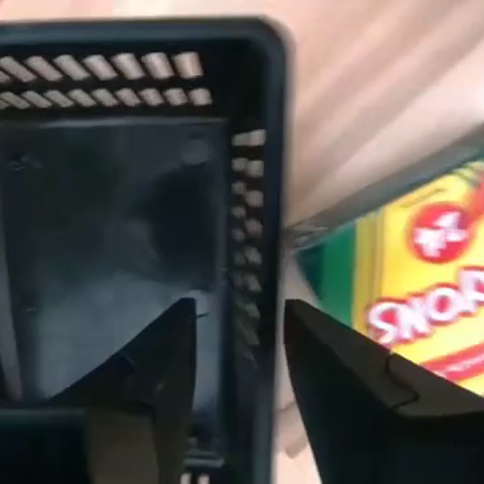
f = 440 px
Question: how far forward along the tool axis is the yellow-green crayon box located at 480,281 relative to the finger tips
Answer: about 0.007 m

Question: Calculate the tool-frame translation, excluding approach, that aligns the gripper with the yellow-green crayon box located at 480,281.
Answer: right: 0.063 m / up: 0.008 m

